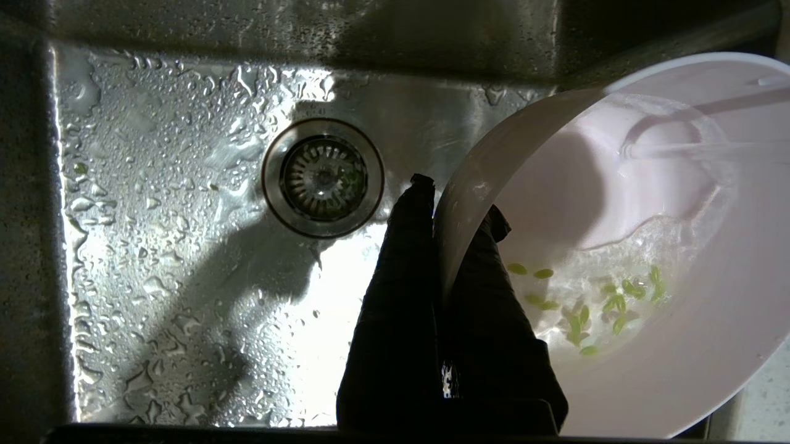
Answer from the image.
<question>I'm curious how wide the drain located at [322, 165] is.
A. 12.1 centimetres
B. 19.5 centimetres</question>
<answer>A</answer>
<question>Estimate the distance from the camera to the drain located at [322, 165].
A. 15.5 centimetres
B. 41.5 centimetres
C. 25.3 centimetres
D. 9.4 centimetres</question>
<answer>B</answer>
